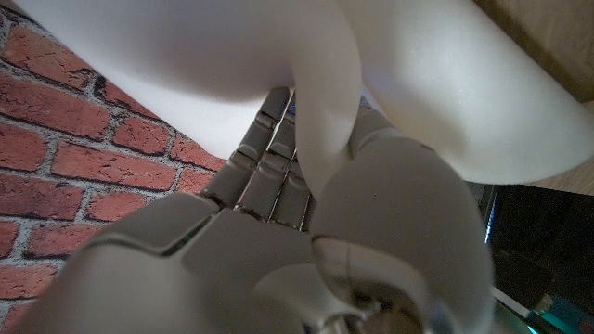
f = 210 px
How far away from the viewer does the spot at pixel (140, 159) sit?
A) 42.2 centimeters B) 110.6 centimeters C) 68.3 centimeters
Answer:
A
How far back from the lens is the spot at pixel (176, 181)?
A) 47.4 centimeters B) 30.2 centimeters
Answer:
A
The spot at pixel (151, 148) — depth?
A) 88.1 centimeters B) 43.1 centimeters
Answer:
B
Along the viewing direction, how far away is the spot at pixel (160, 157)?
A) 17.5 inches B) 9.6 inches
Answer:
A
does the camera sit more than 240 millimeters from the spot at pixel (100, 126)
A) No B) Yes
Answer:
B
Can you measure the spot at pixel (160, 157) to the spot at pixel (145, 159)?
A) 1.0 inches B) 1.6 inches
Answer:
A
